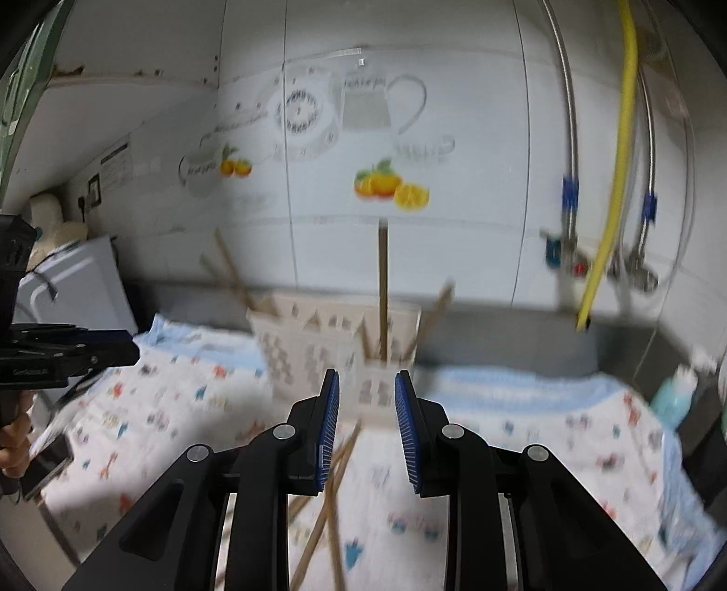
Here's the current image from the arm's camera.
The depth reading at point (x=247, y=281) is 0.48 metres.
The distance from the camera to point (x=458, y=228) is 0.36 metres.
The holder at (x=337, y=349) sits 0.29 metres from the camera.
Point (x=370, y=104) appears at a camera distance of 0.31 metres.
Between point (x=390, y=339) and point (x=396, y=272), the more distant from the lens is point (x=396, y=272).
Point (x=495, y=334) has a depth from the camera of 0.38 metres.
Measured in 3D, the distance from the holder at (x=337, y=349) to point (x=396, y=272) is 0.17 metres.
